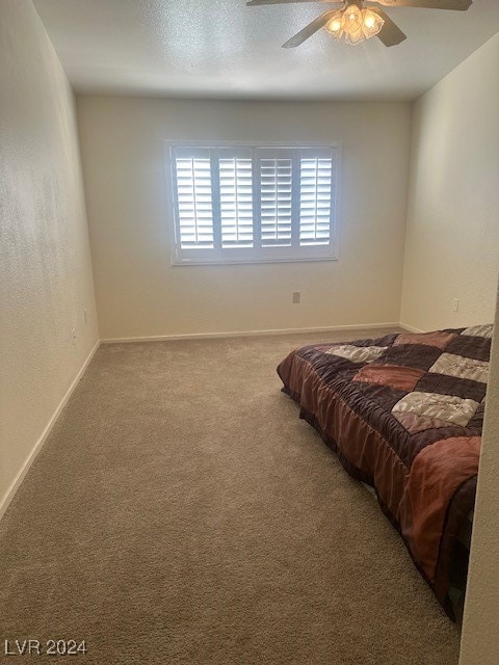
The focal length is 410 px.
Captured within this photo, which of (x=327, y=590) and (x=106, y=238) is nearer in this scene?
(x=327, y=590)

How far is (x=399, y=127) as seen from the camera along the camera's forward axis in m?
4.56

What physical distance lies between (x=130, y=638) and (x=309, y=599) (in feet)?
1.85

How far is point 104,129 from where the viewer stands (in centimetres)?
409

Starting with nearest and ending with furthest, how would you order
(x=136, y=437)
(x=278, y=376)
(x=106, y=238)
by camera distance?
(x=136, y=437) → (x=278, y=376) → (x=106, y=238)

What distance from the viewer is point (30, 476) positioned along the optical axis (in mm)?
2037

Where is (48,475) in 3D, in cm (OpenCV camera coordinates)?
(-101, 72, 205)

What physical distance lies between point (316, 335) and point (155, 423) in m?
2.59

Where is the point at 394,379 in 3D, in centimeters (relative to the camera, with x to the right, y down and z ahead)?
(75, 25, 211)

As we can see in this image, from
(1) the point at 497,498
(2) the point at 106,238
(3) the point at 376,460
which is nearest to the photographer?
(1) the point at 497,498

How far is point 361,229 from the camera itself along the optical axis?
4730 millimetres

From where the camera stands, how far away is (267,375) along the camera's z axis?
3.41 m

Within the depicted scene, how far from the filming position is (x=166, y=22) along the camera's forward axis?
284cm

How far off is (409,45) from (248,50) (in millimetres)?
1313

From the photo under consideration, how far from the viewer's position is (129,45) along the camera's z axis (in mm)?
3113

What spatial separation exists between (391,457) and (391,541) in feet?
1.04

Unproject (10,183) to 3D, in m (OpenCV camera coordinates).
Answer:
(-1.22, -0.76, 2.07)

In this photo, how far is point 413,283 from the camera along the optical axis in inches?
186

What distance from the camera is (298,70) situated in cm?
362

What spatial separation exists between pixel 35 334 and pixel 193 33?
2460 millimetres

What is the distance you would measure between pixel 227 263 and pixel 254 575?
353cm

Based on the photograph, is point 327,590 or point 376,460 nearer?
point 327,590

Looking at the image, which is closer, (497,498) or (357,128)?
(497,498)
